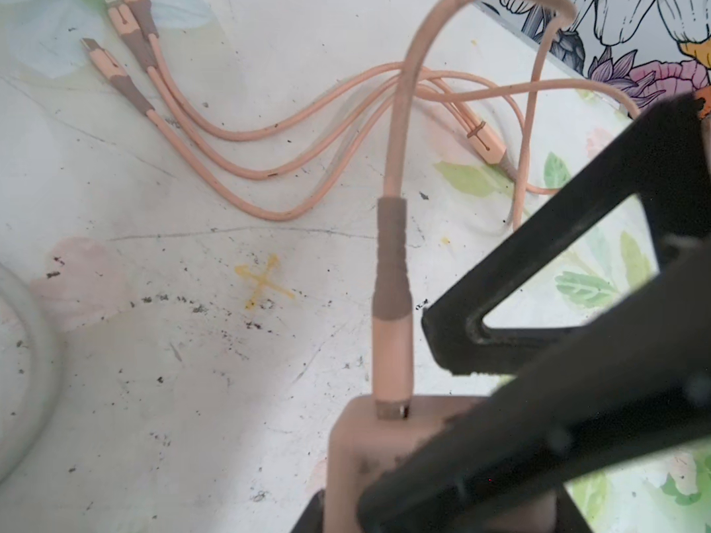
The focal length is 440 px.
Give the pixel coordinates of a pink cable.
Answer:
(392, 156)

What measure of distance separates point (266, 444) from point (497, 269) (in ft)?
0.41

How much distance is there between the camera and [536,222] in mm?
96

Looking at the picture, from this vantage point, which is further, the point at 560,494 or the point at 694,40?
the point at 694,40

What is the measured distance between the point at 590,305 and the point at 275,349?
0.600 ft

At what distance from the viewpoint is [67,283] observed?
18.9 centimetres

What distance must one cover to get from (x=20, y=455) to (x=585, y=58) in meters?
0.46

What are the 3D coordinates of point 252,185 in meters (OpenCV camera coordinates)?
(-0.046, -0.036, 0.222)

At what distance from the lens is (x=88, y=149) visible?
0.686 feet

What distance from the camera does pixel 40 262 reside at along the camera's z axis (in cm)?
18.9

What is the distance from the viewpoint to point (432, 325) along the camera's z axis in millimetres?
109

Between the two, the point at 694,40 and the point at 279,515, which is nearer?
the point at 279,515

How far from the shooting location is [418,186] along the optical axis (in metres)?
0.25

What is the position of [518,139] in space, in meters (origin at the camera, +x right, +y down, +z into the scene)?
(0.110, -0.081, 0.284)

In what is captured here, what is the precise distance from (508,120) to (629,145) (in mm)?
215

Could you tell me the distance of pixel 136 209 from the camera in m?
0.20

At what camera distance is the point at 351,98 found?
257 millimetres
